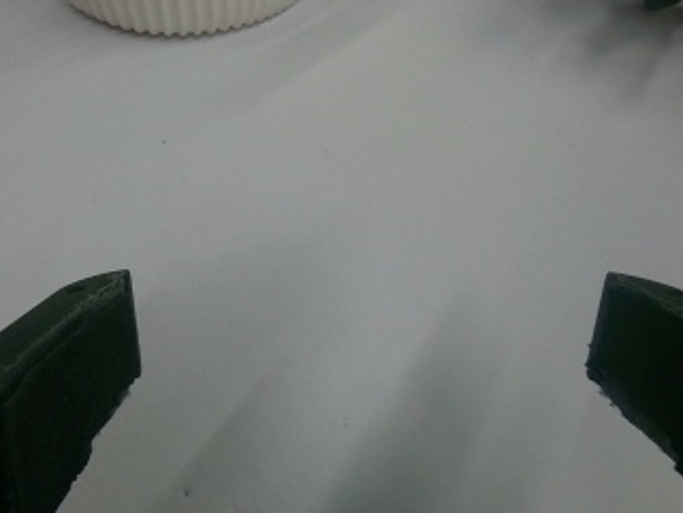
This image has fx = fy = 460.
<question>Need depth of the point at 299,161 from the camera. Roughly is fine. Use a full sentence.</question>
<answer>The range from the camera to the point at 299,161 is 0.19 m.</answer>
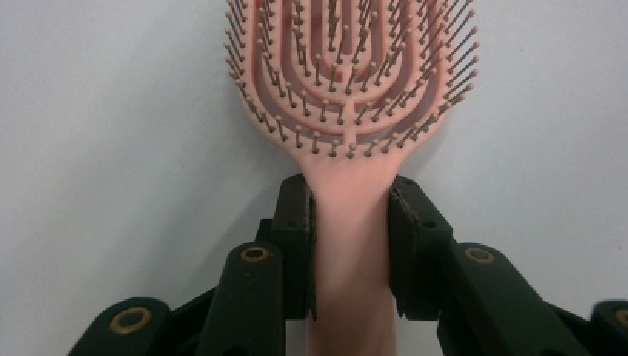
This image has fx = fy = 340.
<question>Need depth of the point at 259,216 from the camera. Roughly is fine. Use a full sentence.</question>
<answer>The range from the camera to the point at 259,216 is 0.11 m.</answer>
